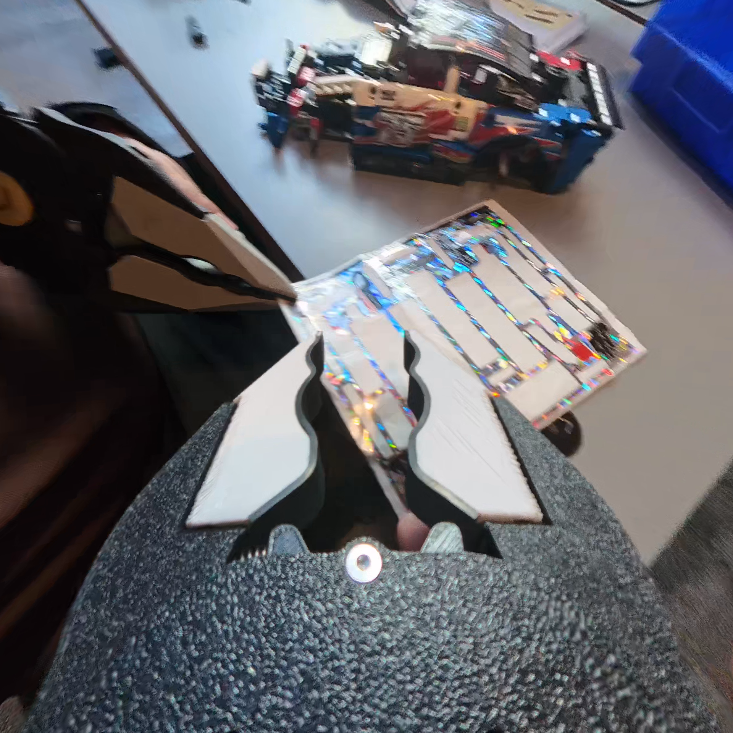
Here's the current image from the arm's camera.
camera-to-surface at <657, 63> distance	298 millimeters
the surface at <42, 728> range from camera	39 millimeters
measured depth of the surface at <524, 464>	74 millimeters
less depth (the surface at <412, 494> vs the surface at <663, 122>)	The surface at <412, 494>
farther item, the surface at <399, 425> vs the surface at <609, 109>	The surface at <609, 109>
